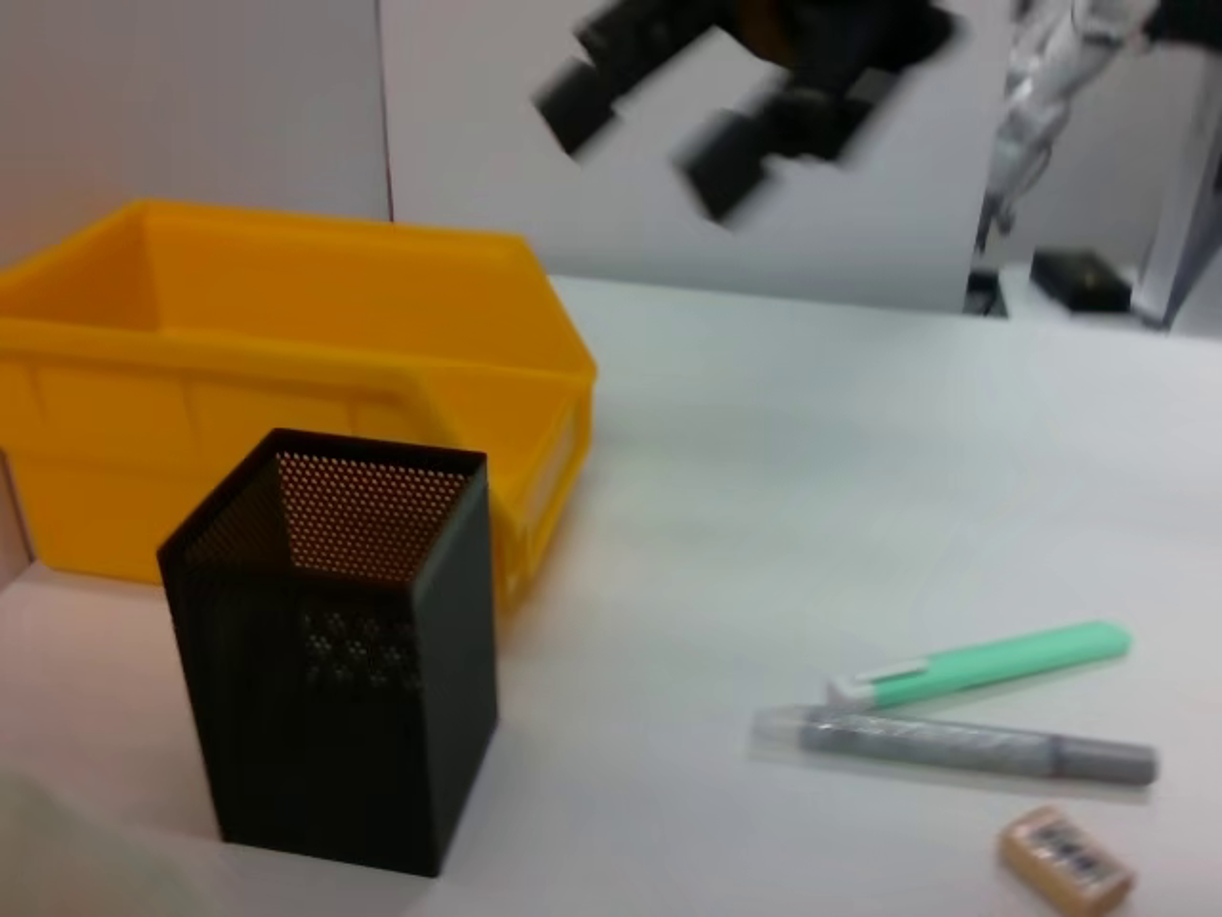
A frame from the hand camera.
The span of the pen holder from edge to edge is 9.9 centimetres.
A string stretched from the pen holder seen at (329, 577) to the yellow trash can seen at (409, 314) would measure 24.3 centimetres.
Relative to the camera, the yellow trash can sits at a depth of 52.3 centimetres.
